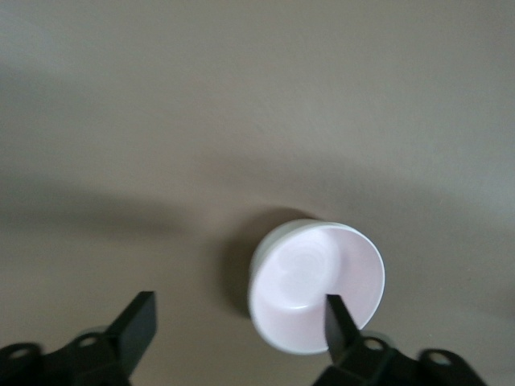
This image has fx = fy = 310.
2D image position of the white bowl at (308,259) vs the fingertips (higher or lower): higher
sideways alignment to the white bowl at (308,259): right by 5.4 centimeters
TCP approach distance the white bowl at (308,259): 11.6 centimeters
